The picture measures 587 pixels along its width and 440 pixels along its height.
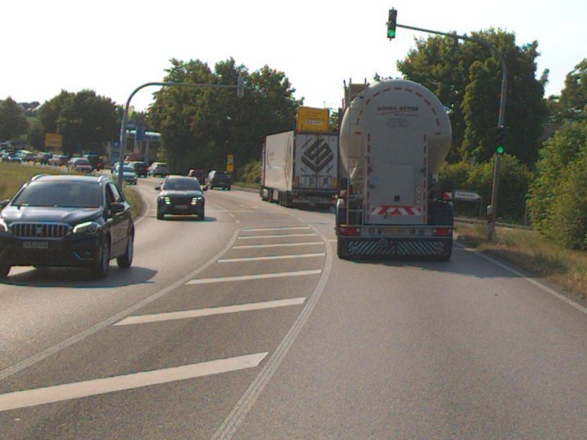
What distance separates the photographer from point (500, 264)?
78.8 ft

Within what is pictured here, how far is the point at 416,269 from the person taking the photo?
73.1 ft

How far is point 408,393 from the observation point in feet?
29.5

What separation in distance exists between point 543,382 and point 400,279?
10691 millimetres

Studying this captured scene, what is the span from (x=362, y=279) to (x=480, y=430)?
490 inches

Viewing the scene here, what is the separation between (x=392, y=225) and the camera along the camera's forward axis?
26.5m

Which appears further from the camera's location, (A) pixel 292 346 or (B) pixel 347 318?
(B) pixel 347 318

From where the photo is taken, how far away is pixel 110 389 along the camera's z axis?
905 cm

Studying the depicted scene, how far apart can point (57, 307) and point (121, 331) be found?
2332mm

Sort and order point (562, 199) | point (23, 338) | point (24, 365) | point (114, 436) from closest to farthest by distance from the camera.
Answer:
1. point (114, 436)
2. point (24, 365)
3. point (23, 338)
4. point (562, 199)

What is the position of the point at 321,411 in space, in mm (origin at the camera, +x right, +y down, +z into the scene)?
(197, 1257, 8106)

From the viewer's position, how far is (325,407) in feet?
27.3

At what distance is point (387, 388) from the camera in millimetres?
9068

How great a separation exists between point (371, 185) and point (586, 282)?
710 cm

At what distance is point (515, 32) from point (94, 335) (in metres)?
63.4

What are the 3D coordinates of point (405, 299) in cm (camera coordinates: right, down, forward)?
(157, 107, 1635)

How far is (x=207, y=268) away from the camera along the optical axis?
22.0 meters

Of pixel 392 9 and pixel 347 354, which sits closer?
pixel 347 354

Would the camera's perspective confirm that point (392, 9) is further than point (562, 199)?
Yes

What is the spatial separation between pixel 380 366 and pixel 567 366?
5.53 ft

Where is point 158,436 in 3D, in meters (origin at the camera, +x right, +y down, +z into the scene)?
(-0.82, 1.27, 7.39)

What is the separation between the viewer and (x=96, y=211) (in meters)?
19.9

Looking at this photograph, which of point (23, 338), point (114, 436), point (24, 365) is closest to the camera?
point (114, 436)
